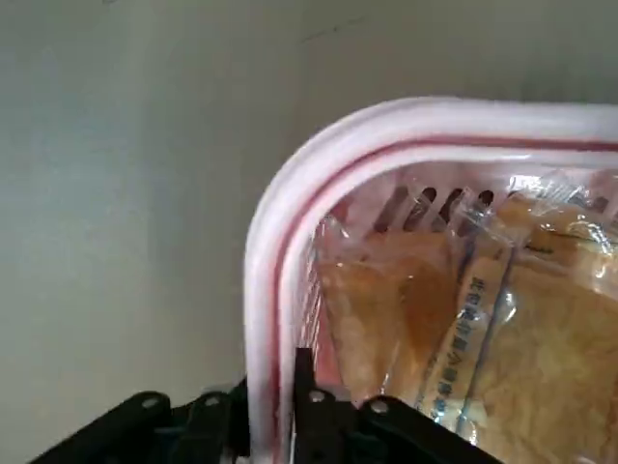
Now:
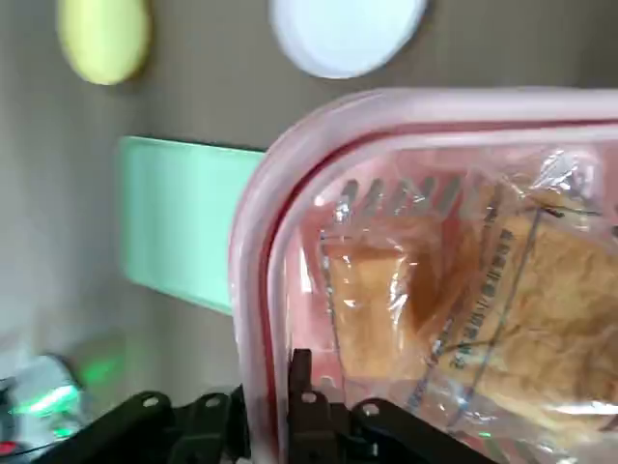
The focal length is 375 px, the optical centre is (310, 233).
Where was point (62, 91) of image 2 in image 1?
out of view
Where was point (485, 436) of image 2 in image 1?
out of view
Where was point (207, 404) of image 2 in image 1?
on the gripper
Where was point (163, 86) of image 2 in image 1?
out of view
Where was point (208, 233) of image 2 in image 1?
out of view
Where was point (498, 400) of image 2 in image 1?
out of view
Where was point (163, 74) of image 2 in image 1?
out of view
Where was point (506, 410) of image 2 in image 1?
out of view
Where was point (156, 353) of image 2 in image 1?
out of view
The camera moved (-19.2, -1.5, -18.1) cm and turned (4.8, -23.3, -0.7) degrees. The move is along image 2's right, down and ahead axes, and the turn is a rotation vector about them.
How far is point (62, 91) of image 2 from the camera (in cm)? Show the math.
Match in image 1: out of view, so can't triangulate
Estimated depth ≈ 70.5 cm
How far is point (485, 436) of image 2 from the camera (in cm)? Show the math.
Match in image 1: out of view, so can't triangulate
Estimated depth ≈ 22.9 cm
